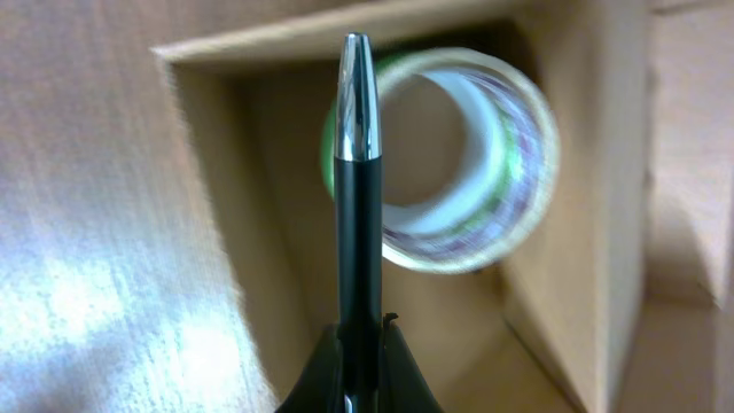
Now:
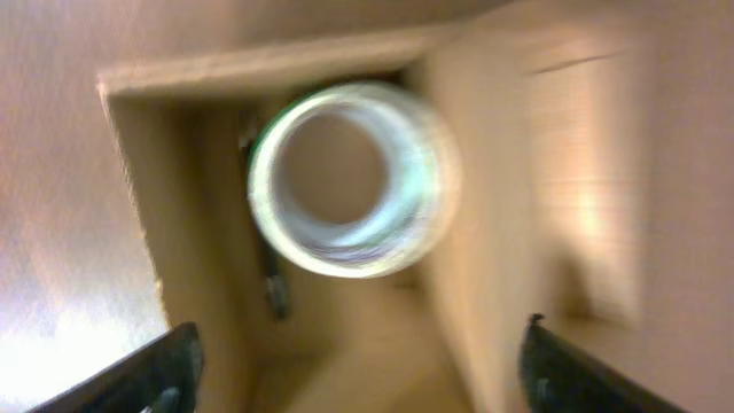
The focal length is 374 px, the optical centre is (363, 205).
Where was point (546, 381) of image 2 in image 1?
on the gripper
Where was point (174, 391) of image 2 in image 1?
on the gripper
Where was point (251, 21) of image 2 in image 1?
out of view
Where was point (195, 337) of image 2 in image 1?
on the gripper
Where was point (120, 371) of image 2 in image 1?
on the gripper
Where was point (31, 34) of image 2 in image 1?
out of view
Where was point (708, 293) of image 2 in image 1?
out of view
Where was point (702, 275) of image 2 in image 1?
out of view
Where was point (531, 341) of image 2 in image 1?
on the gripper
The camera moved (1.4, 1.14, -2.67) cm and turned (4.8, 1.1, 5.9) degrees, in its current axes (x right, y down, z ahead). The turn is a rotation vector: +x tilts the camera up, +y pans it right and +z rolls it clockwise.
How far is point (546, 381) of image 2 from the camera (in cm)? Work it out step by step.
In image 1: it moves with the camera, so can't triangulate
Estimated depth ≈ 8.3 cm
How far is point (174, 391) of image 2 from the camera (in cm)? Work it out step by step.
In image 1: it moves with the camera, so can't triangulate
Estimated depth ≈ 8.2 cm
